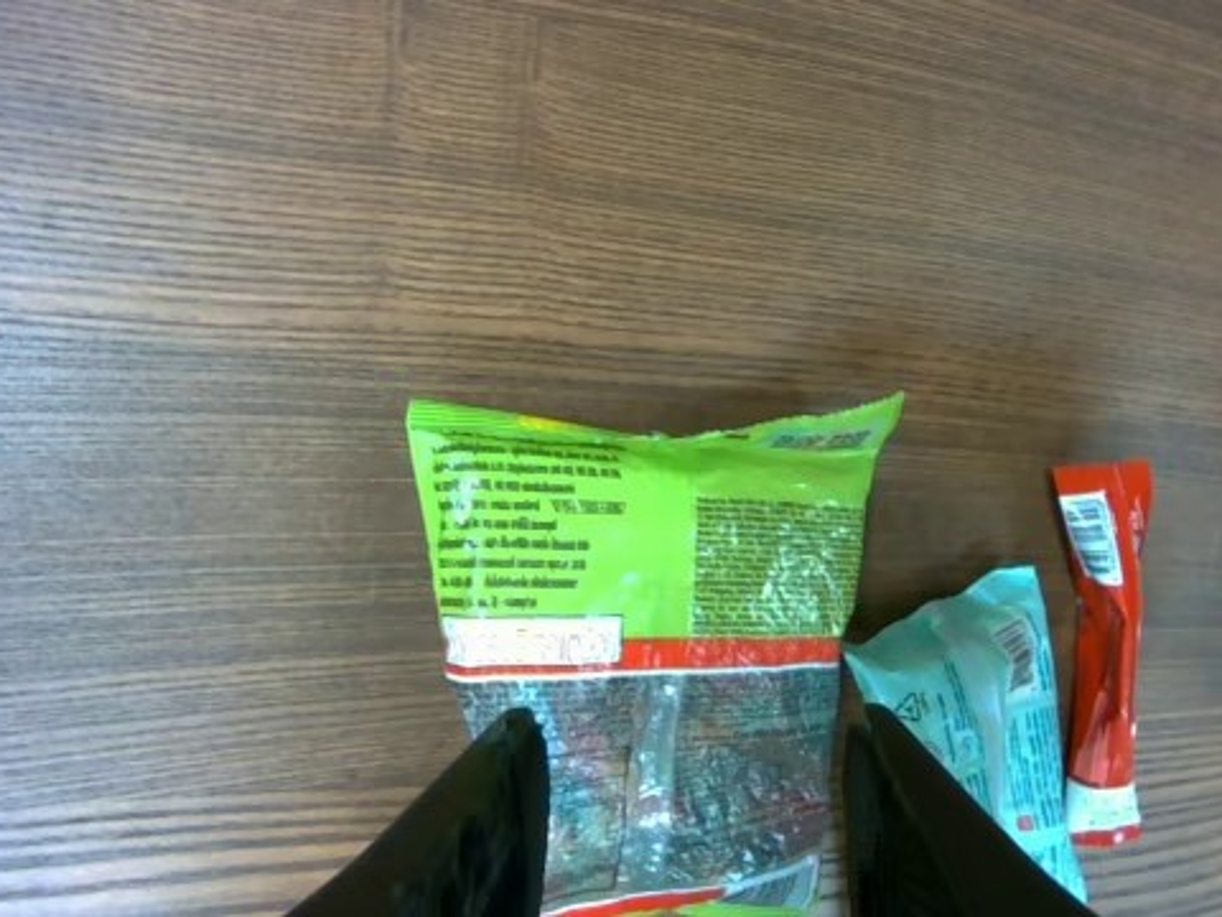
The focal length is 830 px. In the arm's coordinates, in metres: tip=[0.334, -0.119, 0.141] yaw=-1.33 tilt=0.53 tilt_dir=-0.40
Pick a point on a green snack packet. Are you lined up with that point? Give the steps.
Green snack packet: pixel (645, 556)
Going straight down, the gripper lands at: (537, 575)
Offset right in the picture: about 0.029 m
Offset up in the picture: about 0.003 m
Picture right, in the arm's axes = (cos(yaw), sin(yaw)) = (cos(-1.33), sin(-1.33)) = (0.238, -0.971)
Picture up, in the arm's axes = (-sin(yaw), cos(yaw)) = (0.971, 0.238)
Move = offset right * picture right + offset up * picture up = 0.029 * (0.238, -0.971) + 0.003 * (0.971, 0.238) = (0.010, -0.027) m
New position = tip + move = (0.334, -0.119) + (0.010, -0.027) = (0.344, -0.146) m
Length of the move = sqrt(0.010^2 + (-0.027)^2) = 0.029 m
Lined up (within 0.02 m)? 0.029 >= 0.02, so no
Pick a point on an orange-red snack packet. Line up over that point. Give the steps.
Orange-red snack packet: pixel (1103, 492)
Going straight down, the gripper lands at: (537, 575)
Offset right in the picture: about 0.197 m
Offset up in the picture: about 0.018 m
Picture right, in the arm's axes = (cos(yaw), sin(yaw)) = (cos(-1.33), sin(-1.33)) = (0.238, -0.971)
Picture up, in the arm's axes = (-sin(yaw), cos(yaw)) = (0.971, 0.238)
Move = offset right * picture right + offset up * picture up = 0.197 * (0.238, -0.971) + 0.018 * (0.971, 0.238) = (0.064, -0.187) m
New position = tip + move = (0.334, -0.119) + (0.064, -0.187) = (0.398, -0.306) m
Length of the move = sqrt(0.064^2 + (-0.187)^2) = 0.198 m
Lined up before the move (within 0.02 m)? 0.198 >= 0.02, so no
